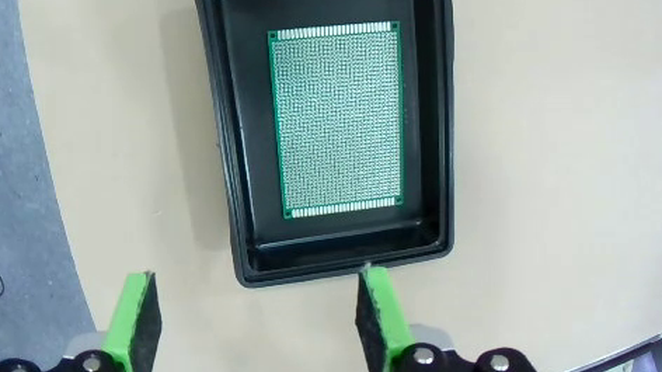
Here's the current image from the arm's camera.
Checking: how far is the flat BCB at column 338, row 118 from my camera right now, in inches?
roughly 11.9 in
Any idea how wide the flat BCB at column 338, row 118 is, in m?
roughly 0.080 m
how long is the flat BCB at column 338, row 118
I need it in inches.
roughly 4.6 in
